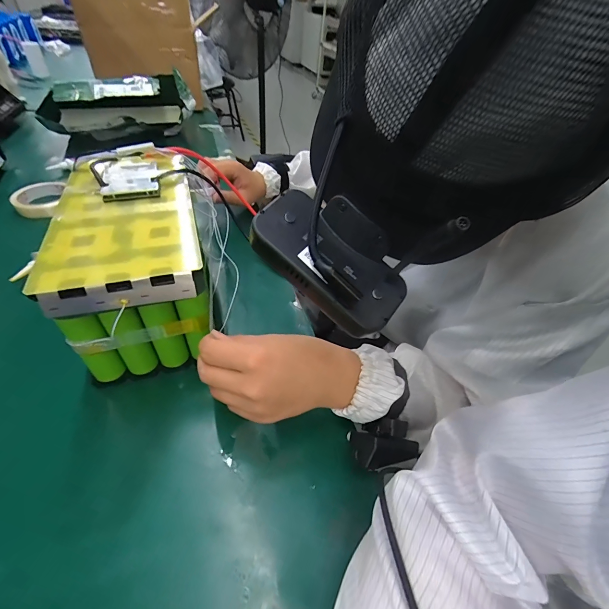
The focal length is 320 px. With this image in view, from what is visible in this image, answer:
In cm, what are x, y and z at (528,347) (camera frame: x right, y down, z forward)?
(23.9, 4.6, 34.2)

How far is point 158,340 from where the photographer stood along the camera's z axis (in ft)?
1.114

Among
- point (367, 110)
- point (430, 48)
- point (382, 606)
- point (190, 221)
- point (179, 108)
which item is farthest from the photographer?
point (179, 108)

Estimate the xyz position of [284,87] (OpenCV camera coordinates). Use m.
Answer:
(-0.112, -1.217, 1.796)

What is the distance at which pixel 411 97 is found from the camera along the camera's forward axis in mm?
144

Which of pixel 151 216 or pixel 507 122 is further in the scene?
pixel 151 216

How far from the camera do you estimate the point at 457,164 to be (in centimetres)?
15.7

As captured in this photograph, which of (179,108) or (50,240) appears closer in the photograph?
(50,240)

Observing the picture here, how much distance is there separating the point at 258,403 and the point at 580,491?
208 mm

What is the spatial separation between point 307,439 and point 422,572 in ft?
0.499

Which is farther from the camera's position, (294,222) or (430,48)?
(294,222)

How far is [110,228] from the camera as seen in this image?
1.055 ft

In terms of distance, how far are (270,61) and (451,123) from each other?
196.2 cm

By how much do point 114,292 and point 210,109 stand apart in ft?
3.192

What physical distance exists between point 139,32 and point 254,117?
1708 millimetres

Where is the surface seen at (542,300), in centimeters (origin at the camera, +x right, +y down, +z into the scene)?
(22.3, -0.3, 30.0)

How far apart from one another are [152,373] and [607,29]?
0.418 metres

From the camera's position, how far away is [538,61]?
12.0 cm

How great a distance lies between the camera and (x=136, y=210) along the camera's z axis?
0.351 meters

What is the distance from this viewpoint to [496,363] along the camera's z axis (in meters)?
0.350

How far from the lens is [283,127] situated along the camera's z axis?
1.854m

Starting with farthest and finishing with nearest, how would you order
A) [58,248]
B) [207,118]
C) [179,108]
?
[207,118]
[179,108]
[58,248]

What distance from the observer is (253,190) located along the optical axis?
583 mm
